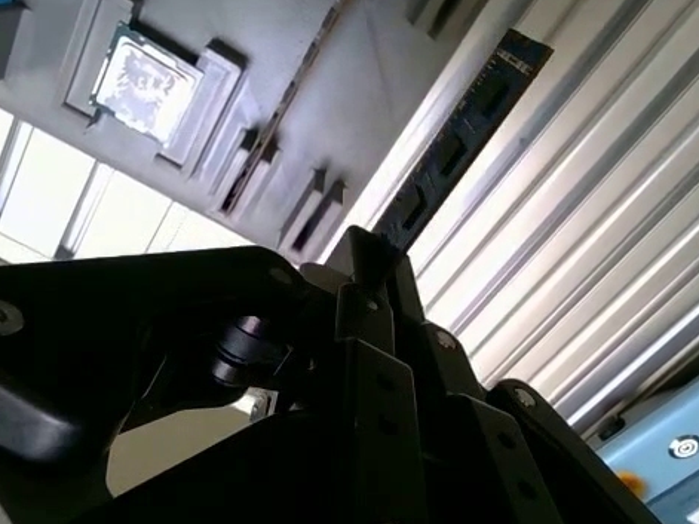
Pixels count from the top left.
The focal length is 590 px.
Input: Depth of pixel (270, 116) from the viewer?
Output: 10.4 in
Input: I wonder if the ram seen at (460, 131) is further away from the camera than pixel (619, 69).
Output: no
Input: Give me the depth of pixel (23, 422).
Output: 2.6 in
